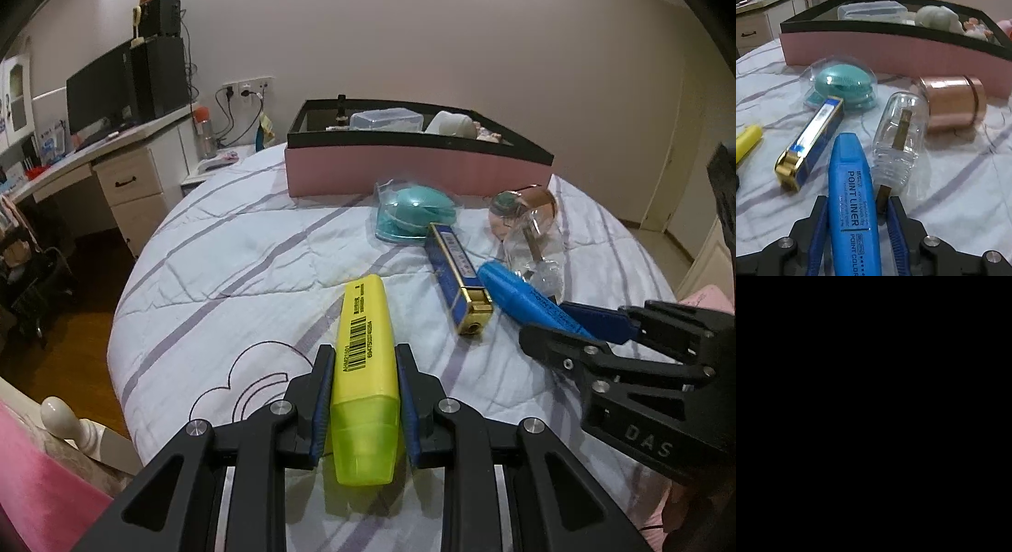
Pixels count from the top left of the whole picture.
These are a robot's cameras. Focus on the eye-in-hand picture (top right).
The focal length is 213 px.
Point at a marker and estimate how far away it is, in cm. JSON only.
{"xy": [854, 217], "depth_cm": 10.0}
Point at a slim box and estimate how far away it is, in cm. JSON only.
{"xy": [811, 143], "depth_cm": 13.7}
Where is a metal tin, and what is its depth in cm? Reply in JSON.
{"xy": [952, 103], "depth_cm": 13.5}
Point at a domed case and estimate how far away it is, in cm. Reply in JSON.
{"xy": [842, 84], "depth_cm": 16.7}
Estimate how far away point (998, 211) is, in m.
0.109
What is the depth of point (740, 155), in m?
0.141
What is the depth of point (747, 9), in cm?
78.6
